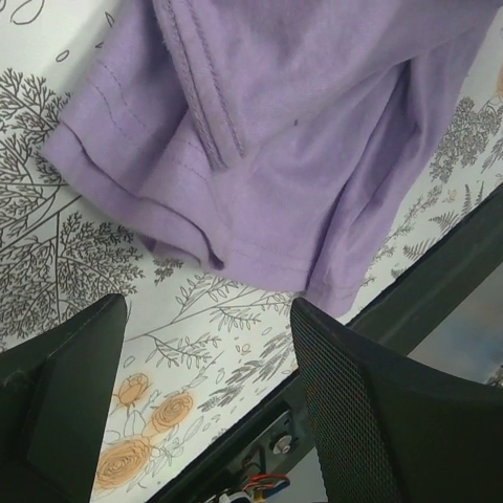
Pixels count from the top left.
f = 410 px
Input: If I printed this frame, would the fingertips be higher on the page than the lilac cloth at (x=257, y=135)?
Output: no
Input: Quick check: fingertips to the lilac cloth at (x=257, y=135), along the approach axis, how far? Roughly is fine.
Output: 1 inch
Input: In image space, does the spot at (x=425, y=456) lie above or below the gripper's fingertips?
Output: below
